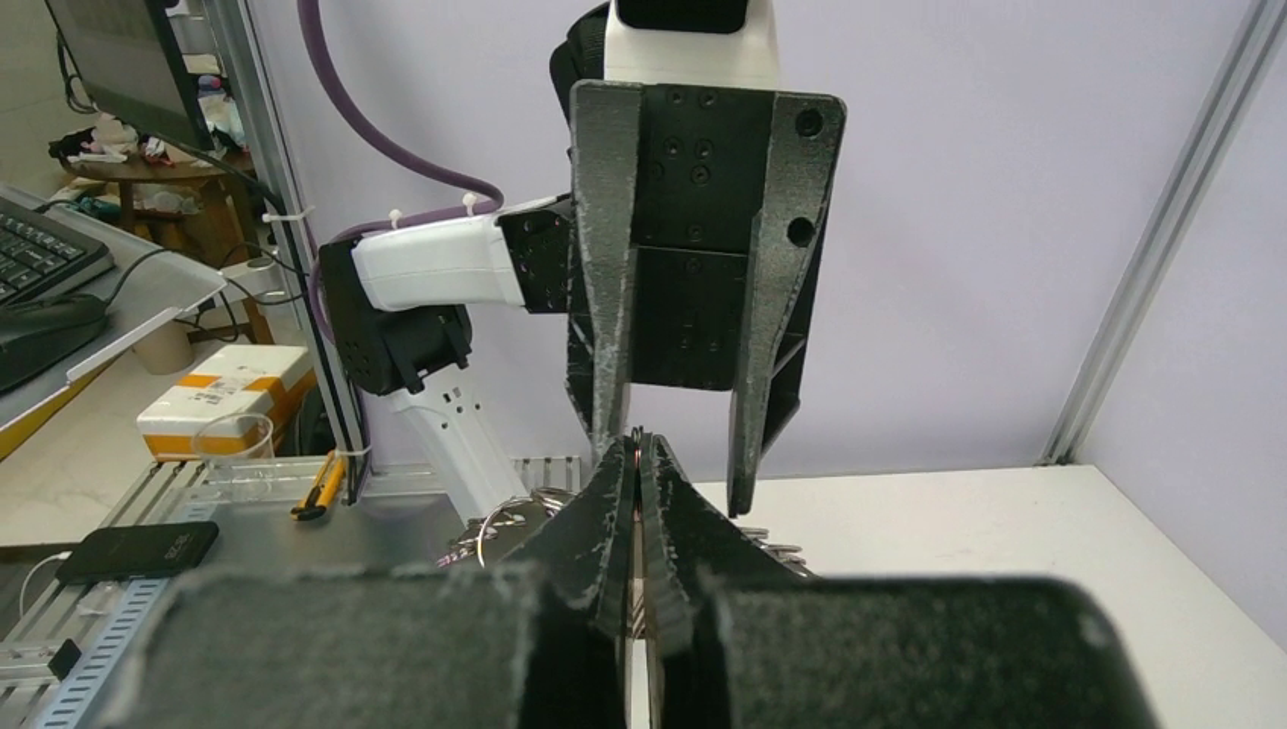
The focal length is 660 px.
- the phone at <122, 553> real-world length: 156 mm
